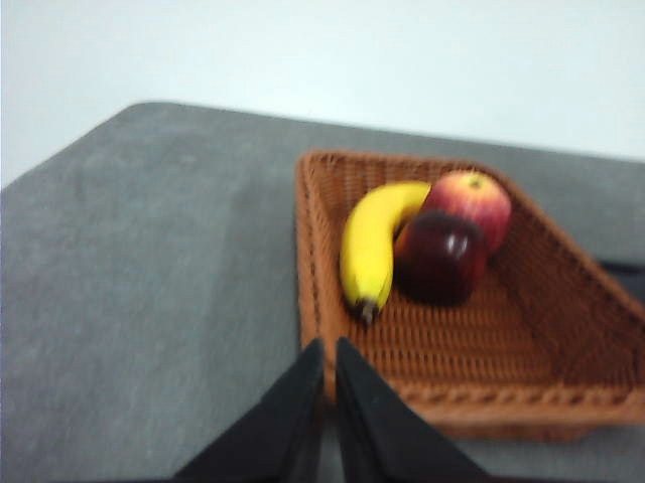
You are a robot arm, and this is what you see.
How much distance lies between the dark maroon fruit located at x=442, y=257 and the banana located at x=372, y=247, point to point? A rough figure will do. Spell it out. five centimetres
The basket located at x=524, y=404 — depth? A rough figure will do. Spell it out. twenty centimetres
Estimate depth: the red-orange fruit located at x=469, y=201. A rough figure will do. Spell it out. thirty-five centimetres
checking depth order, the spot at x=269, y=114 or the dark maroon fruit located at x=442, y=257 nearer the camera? the dark maroon fruit located at x=442, y=257
